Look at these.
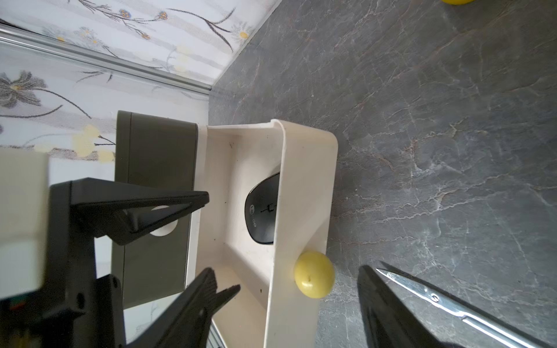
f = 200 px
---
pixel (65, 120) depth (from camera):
53.3 cm
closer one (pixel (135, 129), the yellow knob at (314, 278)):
the yellow knob at (314, 278)
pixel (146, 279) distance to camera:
20.9 cm
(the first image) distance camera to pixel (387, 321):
6.9 cm
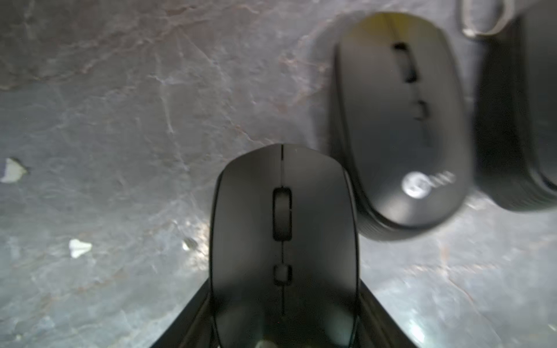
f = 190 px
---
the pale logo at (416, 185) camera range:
7.9 cm
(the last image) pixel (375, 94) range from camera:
7.9 cm
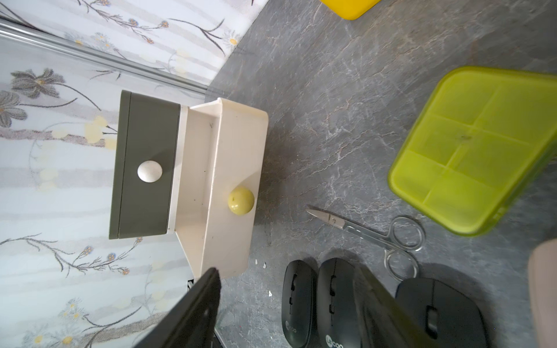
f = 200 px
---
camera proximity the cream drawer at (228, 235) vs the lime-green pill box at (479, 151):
the lime-green pill box
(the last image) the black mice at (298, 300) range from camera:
23.3 cm
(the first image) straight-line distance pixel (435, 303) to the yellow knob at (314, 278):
11.5 cm
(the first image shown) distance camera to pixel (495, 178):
13.7 cm
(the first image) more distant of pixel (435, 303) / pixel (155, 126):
pixel (155, 126)
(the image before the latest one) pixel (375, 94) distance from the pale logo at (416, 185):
3.8 cm
